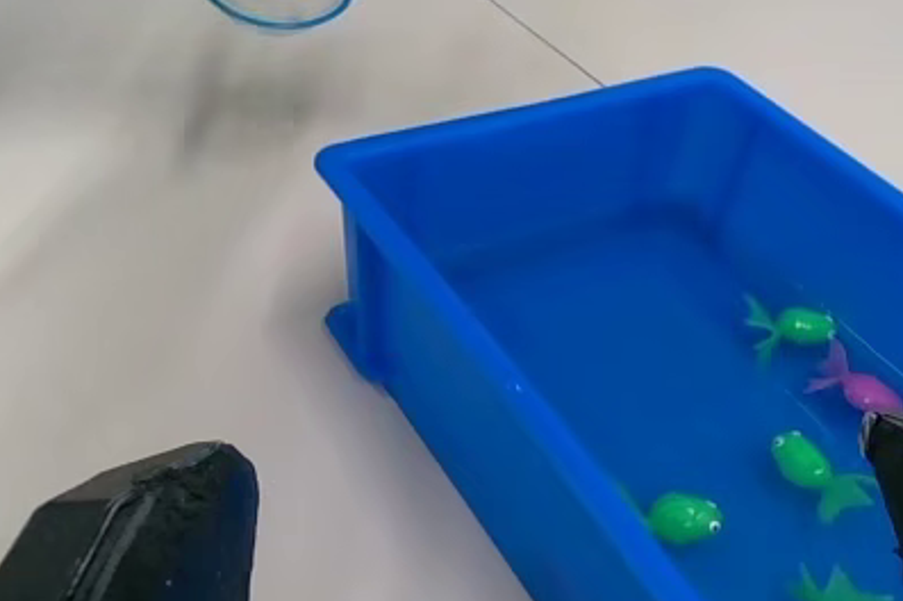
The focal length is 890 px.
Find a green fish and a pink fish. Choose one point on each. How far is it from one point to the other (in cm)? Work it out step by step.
Green fish: at (801, 460), depth ≈ 31.9 cm
Pink fish: at (867, 392), depth ≈ 34.8 cm
Gap across the image ≈ 4.5 cm
Depth gap = 34.8 − 31.9 = 2.9 cm
Distance = √(gap across the image² + depth gap²) = √(4.5² + 2.9²) = 5.4 cm
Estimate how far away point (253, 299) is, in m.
0.384
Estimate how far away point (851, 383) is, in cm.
35.2
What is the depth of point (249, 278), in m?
0.393
